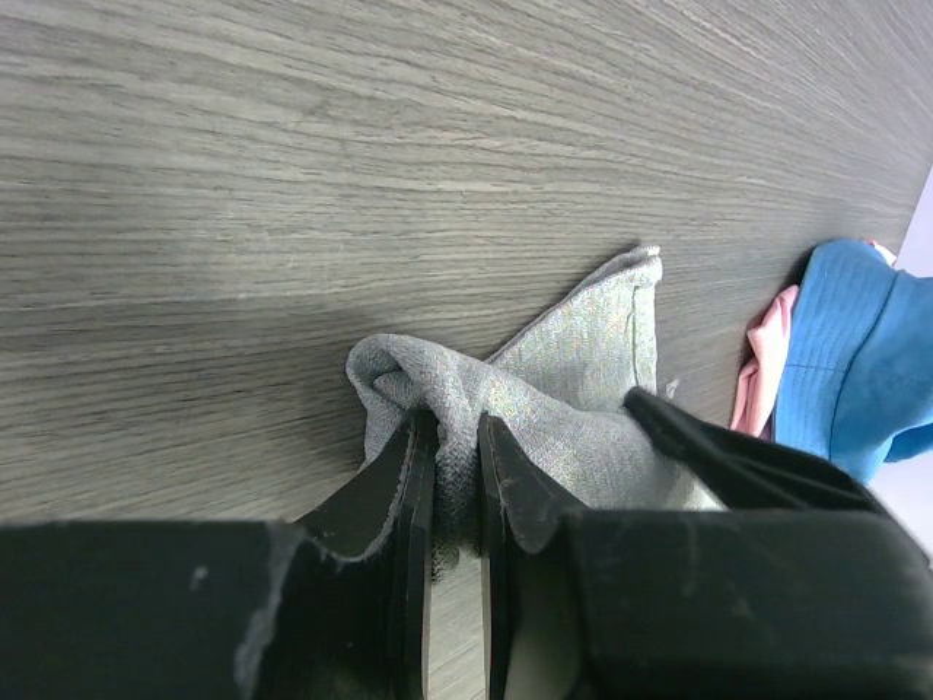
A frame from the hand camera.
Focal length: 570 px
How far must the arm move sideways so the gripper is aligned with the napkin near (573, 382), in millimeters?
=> 45 millimeters right to line up with the napkin near (573, 382).
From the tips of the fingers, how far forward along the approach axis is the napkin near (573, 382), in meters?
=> 0.053 meters in the pointing direction.
